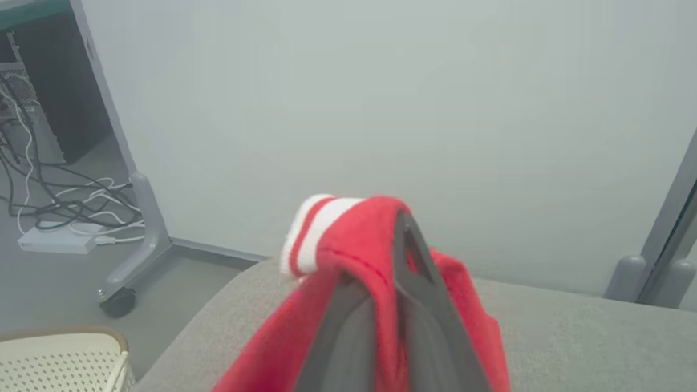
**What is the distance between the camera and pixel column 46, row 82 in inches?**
44 inches

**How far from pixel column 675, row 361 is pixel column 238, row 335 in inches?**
14 inches

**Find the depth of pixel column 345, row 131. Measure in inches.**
23 inches

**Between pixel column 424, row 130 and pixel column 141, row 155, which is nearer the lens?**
pixel column 424, row 130

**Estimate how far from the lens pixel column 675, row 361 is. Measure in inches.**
11 inches

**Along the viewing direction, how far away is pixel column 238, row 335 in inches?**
14 inches

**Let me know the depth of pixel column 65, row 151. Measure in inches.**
47 inches

